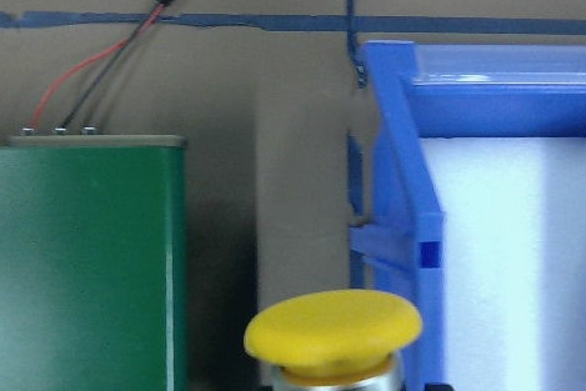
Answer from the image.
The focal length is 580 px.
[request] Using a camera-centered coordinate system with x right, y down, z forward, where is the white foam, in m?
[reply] 0.144, 0.030, 0.349
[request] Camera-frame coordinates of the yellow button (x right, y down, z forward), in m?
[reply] 0.006, 0.030, 0.139
